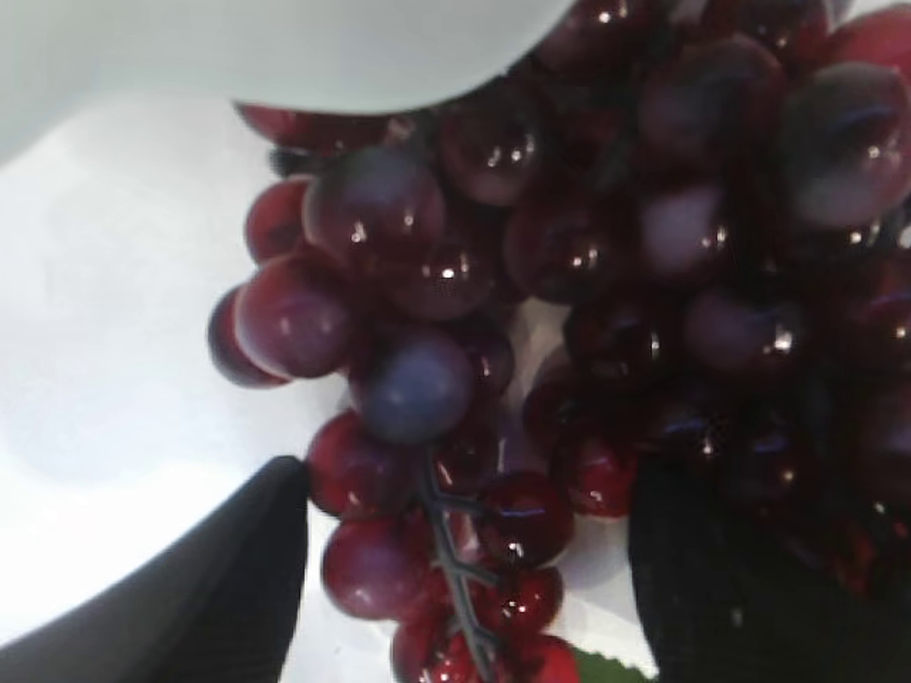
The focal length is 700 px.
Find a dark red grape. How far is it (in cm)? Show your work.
Position in the image: (299, 326)
Opposite edges: (278, 257), (311, 376)
Size in the image = sqrt((311 - 278)**2 + (376 - 257)**2) = 123 px
Actual size ~ 1.7 cm
Distance = focal length * actual size / size in the image = 700 * 1.7 / 123 = 9.7 cm
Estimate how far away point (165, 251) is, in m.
0.132
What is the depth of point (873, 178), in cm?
8.5
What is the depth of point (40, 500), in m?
0.141
